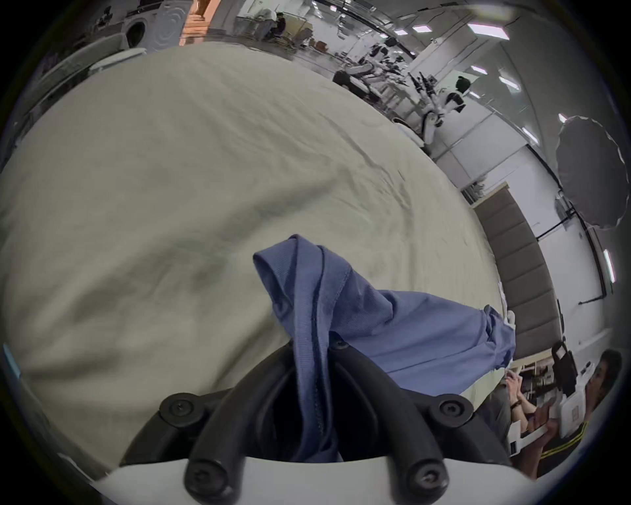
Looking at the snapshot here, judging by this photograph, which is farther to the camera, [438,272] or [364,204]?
[438,272]

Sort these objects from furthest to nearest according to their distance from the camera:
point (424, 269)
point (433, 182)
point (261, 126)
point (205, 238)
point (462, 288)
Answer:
point (433, 182) > point (462, 288) > point (424, 269) > point (261, 126) > point (205, 238)

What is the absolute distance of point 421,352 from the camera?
15.2 cm

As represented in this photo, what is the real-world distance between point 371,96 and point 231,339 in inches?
206.39

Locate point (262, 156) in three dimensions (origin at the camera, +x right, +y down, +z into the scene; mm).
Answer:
(-55, -101, 173)

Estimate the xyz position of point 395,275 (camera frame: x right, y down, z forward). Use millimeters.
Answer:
(88, 24, 194)

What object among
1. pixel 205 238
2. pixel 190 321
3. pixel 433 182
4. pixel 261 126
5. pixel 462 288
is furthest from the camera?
pixel 433 182

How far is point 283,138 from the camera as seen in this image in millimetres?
204

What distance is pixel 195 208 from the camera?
0.117 m

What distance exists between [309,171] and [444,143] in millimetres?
4066

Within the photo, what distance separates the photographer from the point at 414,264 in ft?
0.741

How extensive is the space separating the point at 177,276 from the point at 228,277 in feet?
0.112

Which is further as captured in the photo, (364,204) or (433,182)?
(433,182)

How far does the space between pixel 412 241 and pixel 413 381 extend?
0.186 m

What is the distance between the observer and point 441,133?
2.731 meters

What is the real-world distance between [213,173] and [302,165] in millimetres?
99

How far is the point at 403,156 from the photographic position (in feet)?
1.533

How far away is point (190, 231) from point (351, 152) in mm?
272

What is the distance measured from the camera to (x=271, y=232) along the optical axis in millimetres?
142

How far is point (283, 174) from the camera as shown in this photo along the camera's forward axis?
0.574 ft

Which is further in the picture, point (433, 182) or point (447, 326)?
point (433, 182)

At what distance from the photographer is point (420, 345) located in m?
0.154

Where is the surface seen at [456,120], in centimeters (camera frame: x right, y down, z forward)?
(279.7, -264.9, 236.7)
